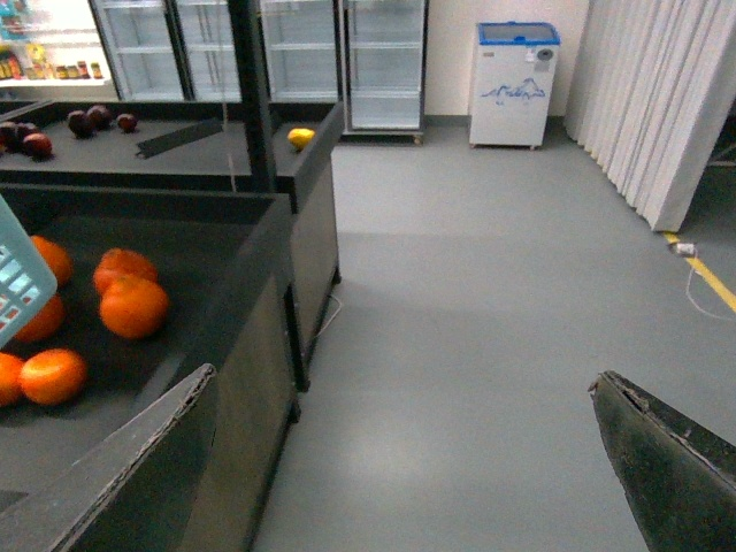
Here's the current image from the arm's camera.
Operator: How far into the scene is the spot at (198,423), counting from the camera? A rough figure will do.
Robot: approx. 3 inches
Operator: Could you estimate how far the spot at (177,412) is from the camera? A rough figure will do.
Robot: approx. 3 inches
Operator: Judging by depth only, is the spot at (37,281) nearer to the viewer than the spot at (659,450)? Answer yes or no.
Robot: no
Operator: Which one is deeper in the image, the spot at (201,414) or the spot at (83,491)?
Robot: the spot at (201,414)
Operator: Estimate the camera's range to the spot at (704,529). A rough figure will do.
Robot: approx. 3 inches
Operator: In three-dimensional space, how far apart are the spot at (177,412) and the spot at (37,281)? A rough figure will do.
Robot: approx. 22 inches
